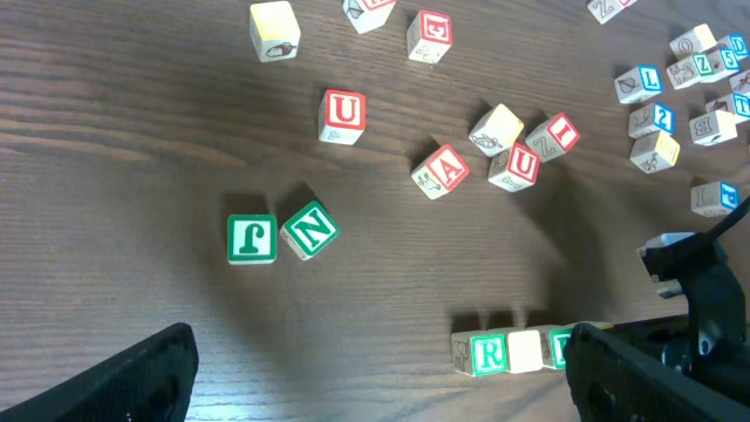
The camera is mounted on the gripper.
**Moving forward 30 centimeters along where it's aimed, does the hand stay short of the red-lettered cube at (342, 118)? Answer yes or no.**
no

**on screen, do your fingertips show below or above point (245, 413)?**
above

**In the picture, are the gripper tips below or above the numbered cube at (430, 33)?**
below

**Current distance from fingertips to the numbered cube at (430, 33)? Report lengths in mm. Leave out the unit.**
300

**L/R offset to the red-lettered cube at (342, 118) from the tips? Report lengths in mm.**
left: 26

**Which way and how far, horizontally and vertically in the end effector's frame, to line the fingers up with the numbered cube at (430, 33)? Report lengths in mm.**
right: 45, up: 66

